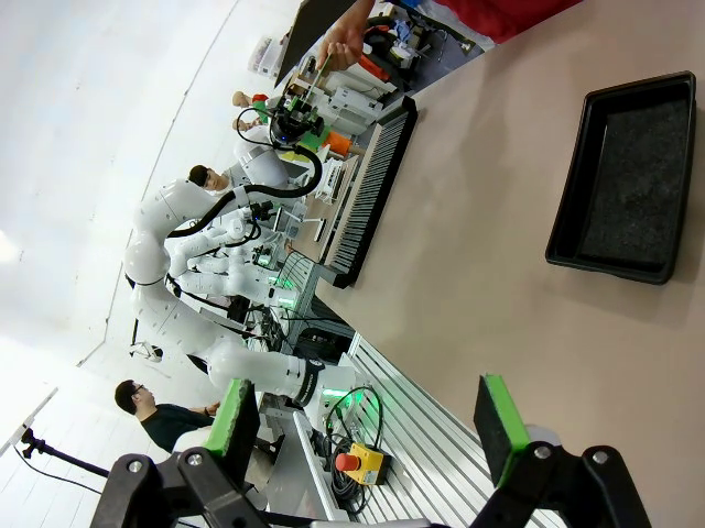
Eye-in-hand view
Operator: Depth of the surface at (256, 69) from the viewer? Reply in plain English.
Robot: Seen from the camera, the surface at (256, 69) lies at a depth of 5.00m.
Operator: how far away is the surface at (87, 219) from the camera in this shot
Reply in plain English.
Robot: From where the picture was taken, the surface at (87, 219) is about 4.63m away.
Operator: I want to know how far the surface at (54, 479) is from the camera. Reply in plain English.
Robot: Judging by eye, the surface at (54, 479) is 2.10m from the camera.
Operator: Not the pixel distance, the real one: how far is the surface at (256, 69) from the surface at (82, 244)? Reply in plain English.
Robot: The vector from the surface at (256, 69) to the surface at (82, 244) has a length of 3.50m.
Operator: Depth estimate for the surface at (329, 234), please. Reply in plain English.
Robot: In this image, the depth of the surface at (329, 234) is roughly 1.95m.
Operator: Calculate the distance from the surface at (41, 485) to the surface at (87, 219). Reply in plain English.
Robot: Measured in 3D, the distance from the surface at (41, 485) to the surface at (87, 219) is 3.82m.
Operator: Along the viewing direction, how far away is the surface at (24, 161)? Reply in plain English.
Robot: Looking through the camera, the surface at (24, 161) is about 4.04m away.
